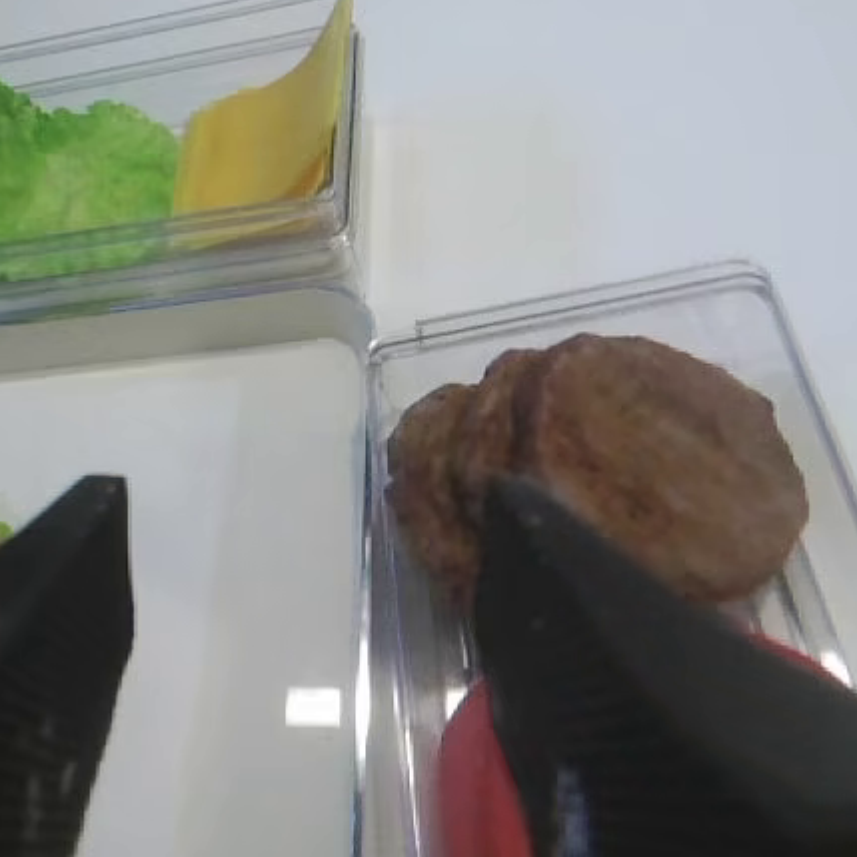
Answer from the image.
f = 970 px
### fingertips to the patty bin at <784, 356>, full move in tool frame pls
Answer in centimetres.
right 15.2, then down 4.8, then forward 18.1

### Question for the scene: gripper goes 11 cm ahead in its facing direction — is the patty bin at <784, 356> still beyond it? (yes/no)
Yes

